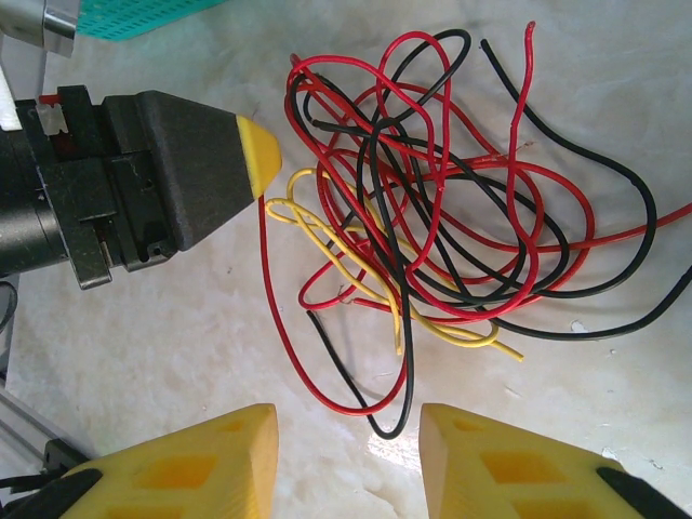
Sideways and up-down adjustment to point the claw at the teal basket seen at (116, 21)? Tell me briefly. 7.8 inches to the left and 4.1 inches up should do it.
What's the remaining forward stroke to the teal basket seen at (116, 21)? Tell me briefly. Around 13.8 inches to go.
